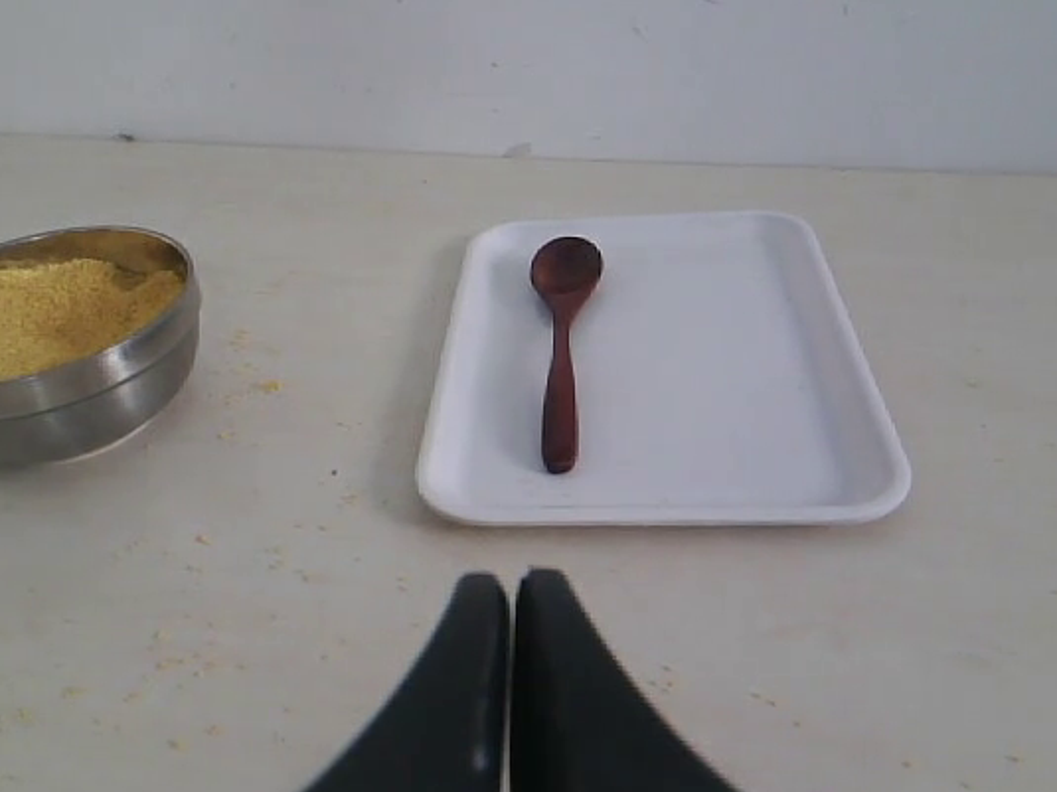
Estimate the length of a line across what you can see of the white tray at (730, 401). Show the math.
Physical size ≈ 19.7 cm
Edge pixels: (439, 373), (868, 366)
Apparent size = √((868 - 439)² + (373 - 366)²) = 429 px
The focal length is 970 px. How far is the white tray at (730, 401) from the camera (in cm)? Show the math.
Depth = focal length × physical size / apparent size = 970 × 19.7 / 429 = 44.5 cm
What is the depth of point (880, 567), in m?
0.356
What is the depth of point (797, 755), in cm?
29.8
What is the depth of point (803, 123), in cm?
62.9
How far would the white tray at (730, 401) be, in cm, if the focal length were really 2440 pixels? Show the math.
Depth = focal length × physical size / apparent size = 2440 × 19.7 / 429 = 112.0 cm
